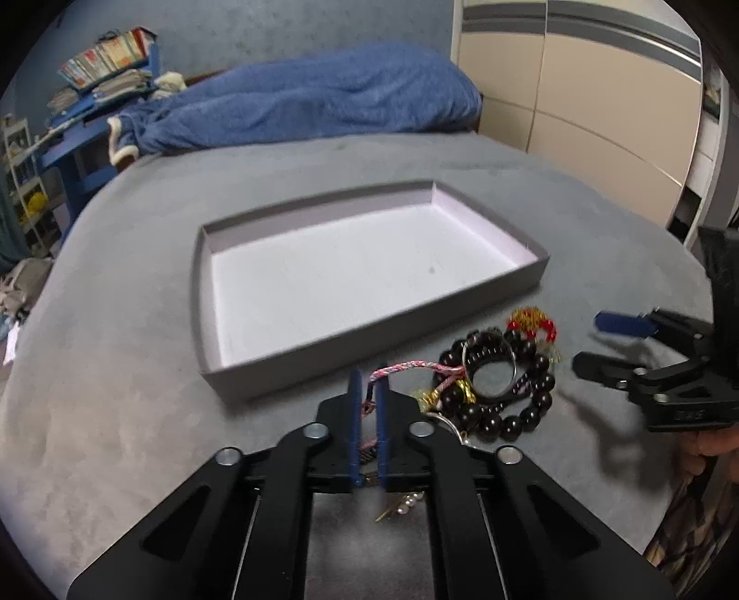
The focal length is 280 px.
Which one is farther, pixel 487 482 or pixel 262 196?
pixel 262 196

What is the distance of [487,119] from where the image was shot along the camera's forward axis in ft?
4.658

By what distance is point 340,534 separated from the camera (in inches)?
4.01

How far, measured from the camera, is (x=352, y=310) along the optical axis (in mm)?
211

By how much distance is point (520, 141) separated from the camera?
1.274 metres

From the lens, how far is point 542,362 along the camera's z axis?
0.163 metres

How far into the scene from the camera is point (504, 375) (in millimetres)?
174

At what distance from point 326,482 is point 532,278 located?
239mm

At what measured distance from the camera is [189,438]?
0.131m

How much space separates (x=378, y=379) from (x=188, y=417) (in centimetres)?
12.7

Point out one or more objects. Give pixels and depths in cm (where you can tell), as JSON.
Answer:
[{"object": "tray", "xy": [258, 383], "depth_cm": 14.4}, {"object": "pink woven cord", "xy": [418, 364]}, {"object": "metal ring", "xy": [489, 369]}, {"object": "black beads", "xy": [522, 416], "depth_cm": 14.3}, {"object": "grey bed", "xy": [138, 416], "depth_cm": 13.3}]

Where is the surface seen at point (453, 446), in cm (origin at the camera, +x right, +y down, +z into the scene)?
(2.3, 3.9, 6.9)

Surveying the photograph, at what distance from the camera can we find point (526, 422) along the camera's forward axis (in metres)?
0.139

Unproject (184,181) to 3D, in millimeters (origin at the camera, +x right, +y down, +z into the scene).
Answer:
(-396, -265, 474)

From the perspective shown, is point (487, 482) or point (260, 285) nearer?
point (487, 482)

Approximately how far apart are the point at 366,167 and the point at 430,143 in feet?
1.199

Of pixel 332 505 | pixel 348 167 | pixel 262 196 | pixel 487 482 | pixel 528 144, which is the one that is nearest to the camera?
pixel 487 482

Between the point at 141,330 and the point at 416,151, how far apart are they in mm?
670
